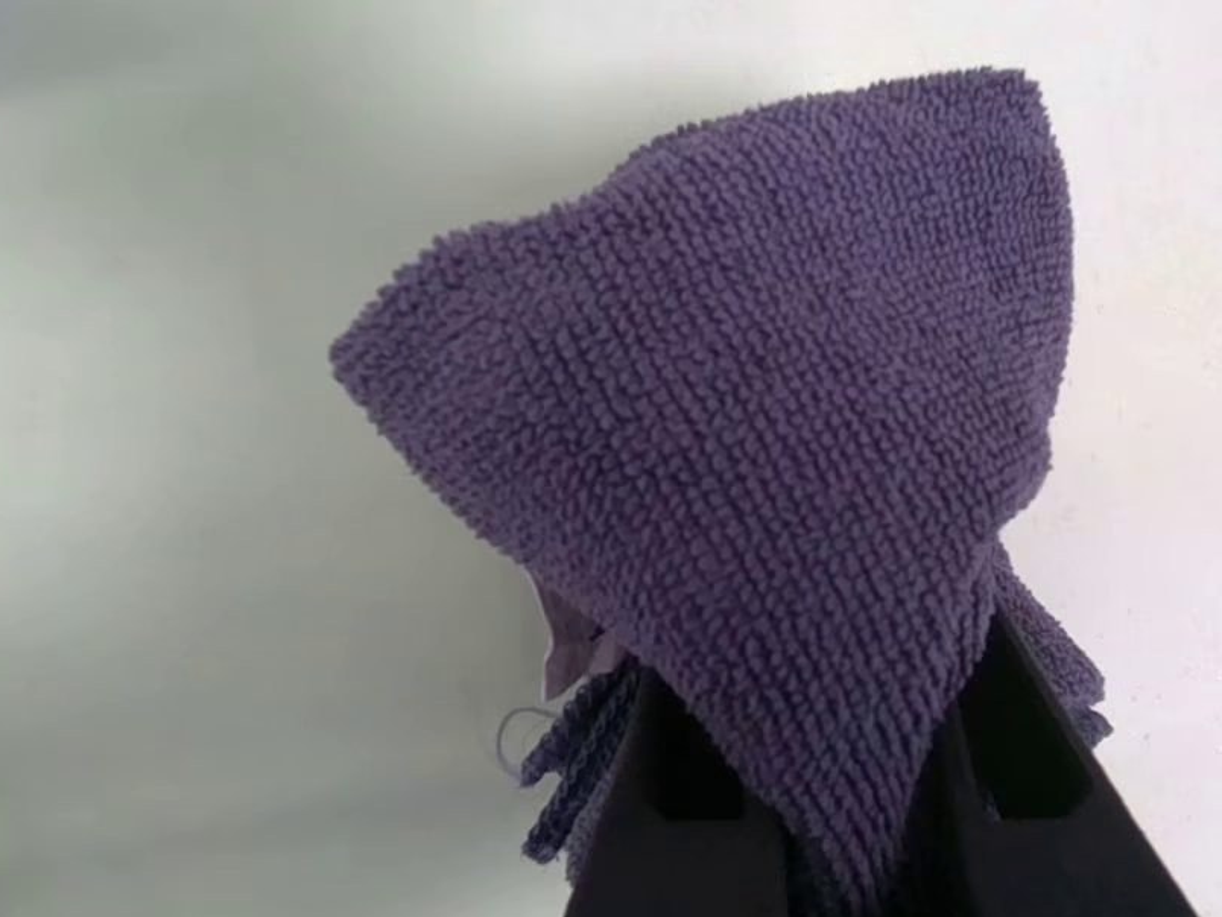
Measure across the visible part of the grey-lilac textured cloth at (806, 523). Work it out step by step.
Physical size ≈ 6.3 cm
Endpoints: (650, 143), (914, 785)
Size in pixels = √((914 - 650)² + (785 - 143)²) = 694 px
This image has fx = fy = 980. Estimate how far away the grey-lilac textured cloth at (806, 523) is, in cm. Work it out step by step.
Depth = focal length × physical size / size in pixels = 980 × 6.3 / 694 = 8.9 cm
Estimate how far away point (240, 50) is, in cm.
16.5
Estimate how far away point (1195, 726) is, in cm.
17.4
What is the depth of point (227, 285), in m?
0.167
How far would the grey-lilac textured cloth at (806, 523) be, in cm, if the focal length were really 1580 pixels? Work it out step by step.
Depth = focal length × physical size / size in pixels = 1580 × 6.3 / 694 = 14.3 cm
